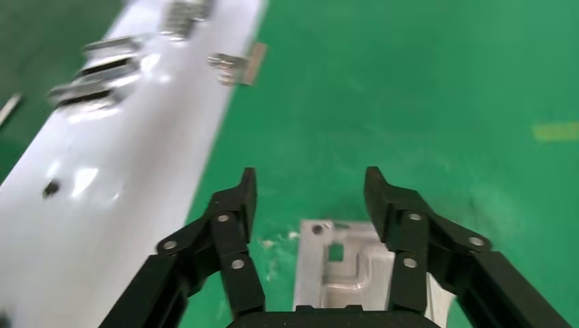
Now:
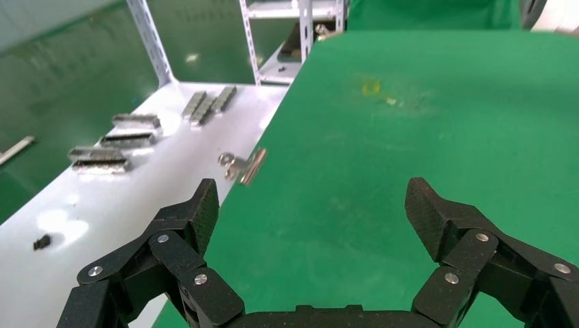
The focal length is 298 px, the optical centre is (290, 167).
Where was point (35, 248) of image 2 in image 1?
[45, 196]
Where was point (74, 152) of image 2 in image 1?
[53, 92]
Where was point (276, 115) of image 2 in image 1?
[266, 0]
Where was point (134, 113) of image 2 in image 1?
[105, 39]
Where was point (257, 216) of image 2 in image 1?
[267, 115]
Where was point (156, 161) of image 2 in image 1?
[145, 87]
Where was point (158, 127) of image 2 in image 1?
[137, 49]
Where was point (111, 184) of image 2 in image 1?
[103, 120]
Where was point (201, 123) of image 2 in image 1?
[184, 36]
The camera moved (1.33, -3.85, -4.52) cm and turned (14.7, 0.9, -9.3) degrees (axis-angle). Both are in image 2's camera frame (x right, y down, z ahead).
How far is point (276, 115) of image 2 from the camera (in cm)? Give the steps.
Same point in image 1: (266, 0)
Lens distortion: small
Without the rotation = (266, 0) rotated by (-14.7, -0.9, 9.3) degrees = (283, 87)
Parallax in y = 87 - 115 = -28 px
Pixels from centre = 87 - 167 = -80 px
Depth = (focal length * move down - pixels from centre * move ahead) / parallax = (298 * (-3.85) - (-80) * (-4.52)) / (-28) = (-1147.3 - 361.6) / (-28) = -1508.9 / (-28) = 53.9 cm
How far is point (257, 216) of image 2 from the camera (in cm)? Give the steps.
Same point in image 1: (267, 115)
Lens distortion: small
Without the rotation = (267, 115) rotated by (-14.7, -0.9, 9.3) degrees = (265, 188)
Parallax in y = 188 - 216 = -28 px
Pixels from centre = 188 - 167 = 21 px
Depth = (focal length * move down - pixels from centre * move ahead) / parallax = (298 * (-3.85) - 21 * (-4.52)) / (-28) = (-1147.3 - (-94.92)) / (-28) = -1052.38 / (-28) = 37.6 cm
